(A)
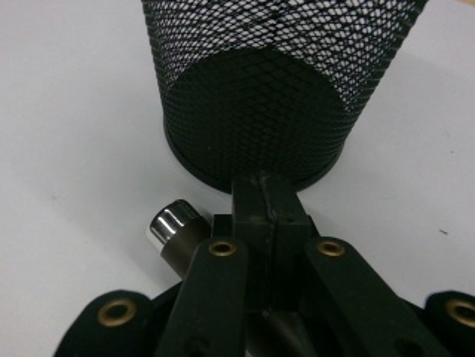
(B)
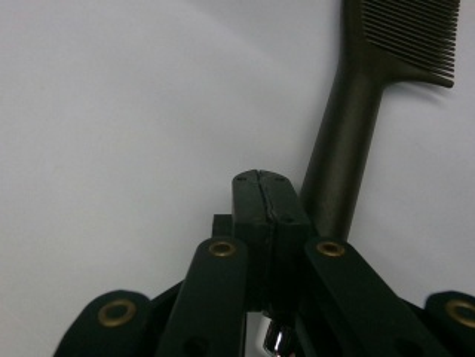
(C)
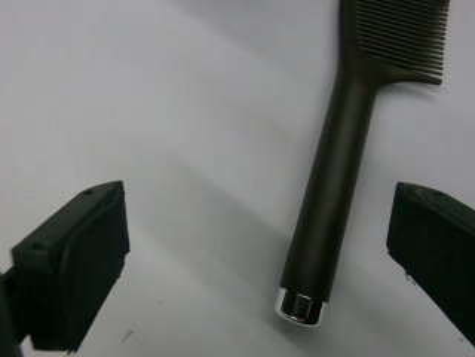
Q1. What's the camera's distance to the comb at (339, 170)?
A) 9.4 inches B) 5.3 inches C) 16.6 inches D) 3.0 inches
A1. B)

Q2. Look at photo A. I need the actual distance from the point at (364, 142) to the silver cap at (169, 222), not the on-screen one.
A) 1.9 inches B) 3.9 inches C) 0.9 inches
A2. B)

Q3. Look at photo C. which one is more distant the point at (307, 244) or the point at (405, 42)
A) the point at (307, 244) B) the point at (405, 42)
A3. B)

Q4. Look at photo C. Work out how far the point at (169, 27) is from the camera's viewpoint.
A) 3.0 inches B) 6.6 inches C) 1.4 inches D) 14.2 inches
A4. B)

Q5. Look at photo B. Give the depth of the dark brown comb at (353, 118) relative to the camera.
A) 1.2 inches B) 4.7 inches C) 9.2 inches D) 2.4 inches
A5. B)

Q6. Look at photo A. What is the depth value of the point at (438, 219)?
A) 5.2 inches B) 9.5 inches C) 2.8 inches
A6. A)

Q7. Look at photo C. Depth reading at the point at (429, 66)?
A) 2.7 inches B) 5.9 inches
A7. B)

